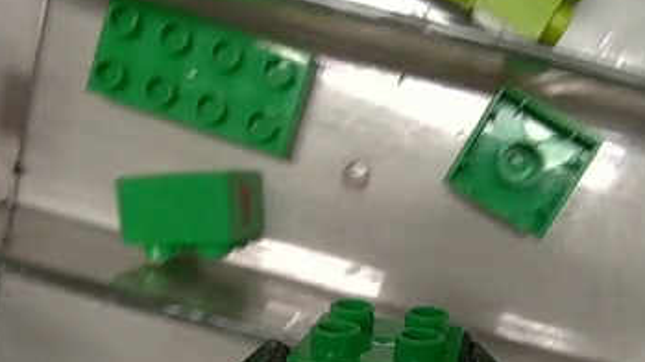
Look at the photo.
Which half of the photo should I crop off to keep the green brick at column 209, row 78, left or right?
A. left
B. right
B
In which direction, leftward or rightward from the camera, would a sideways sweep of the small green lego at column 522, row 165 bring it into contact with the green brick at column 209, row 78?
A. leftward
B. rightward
A
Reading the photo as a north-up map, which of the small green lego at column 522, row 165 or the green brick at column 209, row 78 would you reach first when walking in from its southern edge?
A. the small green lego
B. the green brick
A
